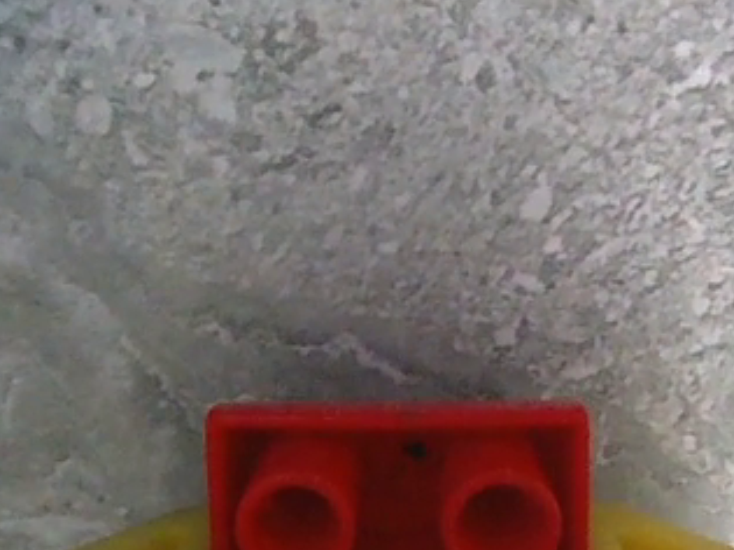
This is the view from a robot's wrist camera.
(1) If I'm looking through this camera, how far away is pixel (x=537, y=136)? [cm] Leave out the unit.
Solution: 9.0
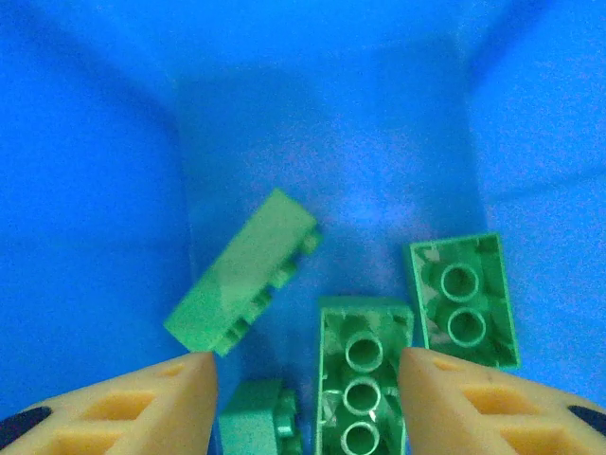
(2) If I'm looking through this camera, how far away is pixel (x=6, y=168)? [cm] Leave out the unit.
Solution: 7.7
